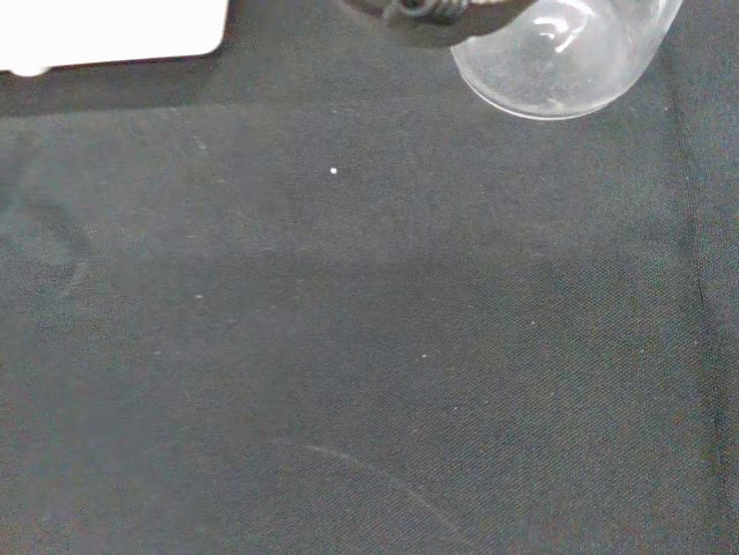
<question>What's the camera's distance to the spot at pixel (207,516) (mm)? Format: JSON</question>
<answer>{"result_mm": 198}</answer>
<question>What's the camera's distance to the spot at pixel (549,207) (mm)? Format: JSON</question>
<answer>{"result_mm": 217}</answer>
<question>What's the camera's distance to the spot at pixel (245,411) (mm)? Format: JSON</question>
<answer>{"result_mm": 207}</answer>
<question>What's the camera's distance to the spot at pixel (641,246) (mm)? Format: JSON</question>
<answer>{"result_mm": 209}</answer>
<question>What's the camera's distance to the spot at pixel (98,315) (mm)? Format: JSON</question>
<answer>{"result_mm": 226}</answer>
